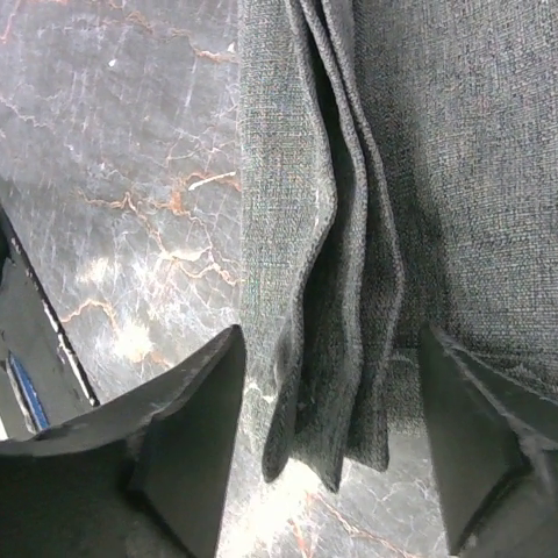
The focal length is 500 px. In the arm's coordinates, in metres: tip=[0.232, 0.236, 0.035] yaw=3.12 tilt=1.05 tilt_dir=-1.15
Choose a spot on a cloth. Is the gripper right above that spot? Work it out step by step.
Cloth: pixel (536, 173)
Going straight down, the gripper lands at: (339, 336)
Offset right in the image ≈ 0.051 m
Offset up in the image ≈ 0.047 m
Image right, in the arm's axes = (cos(yaw), sin(yaw)) = (cos(3.12), sin(3.12)) = (-1.000, 0.022)
Image up, in the arm's axes = (-sin(yaw), cos(yaw)) = (-0.022, -1.000)
Move = offset right × image right + offset up × image up = 0.051 × (-1.000, 0.022) + 0.047 × (-0.022, -1.000) = (-0.052, -0.046) m
New position = tip + move = (0.232, 0.236) + (-0.052, -0.046) = (0.180, 0.190) m
Length of the move = √((-0.052)² + (-0.046)²) = 0.069 m
Lined up (within 0.02 m)? 0.069 ≥ 0.02, so no
